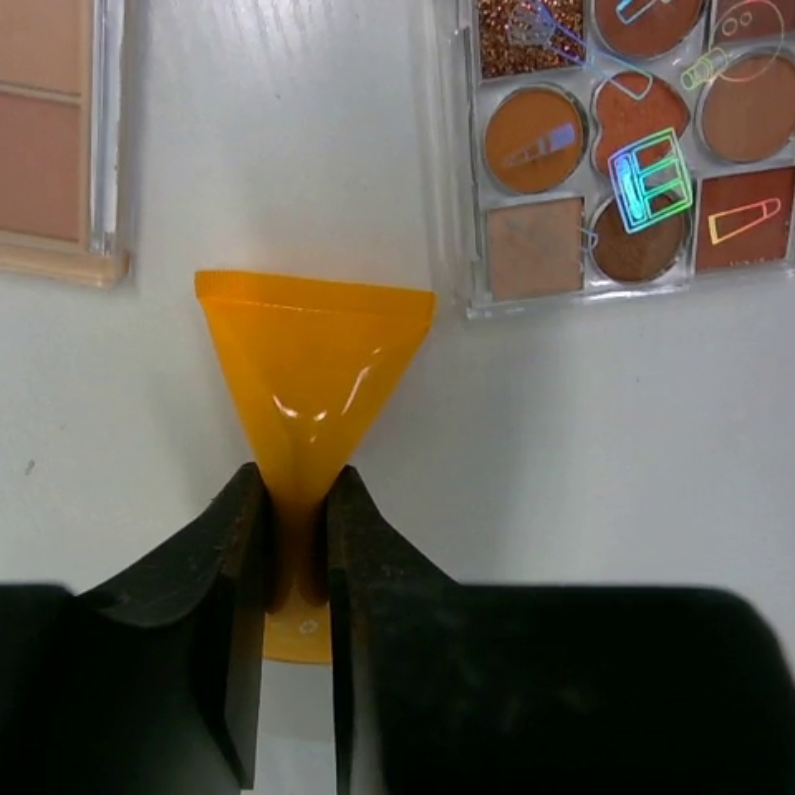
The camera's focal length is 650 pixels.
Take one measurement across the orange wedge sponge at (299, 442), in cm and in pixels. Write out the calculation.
True size: about 7.9 cm
Edges: (276, 659), (317, 279)
Apparent size = sqrt((317 - 276)^2 + (659 - 279)^2) = 382 px
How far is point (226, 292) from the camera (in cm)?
12.2
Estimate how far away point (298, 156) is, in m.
0.127
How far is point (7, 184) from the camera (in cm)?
12.6
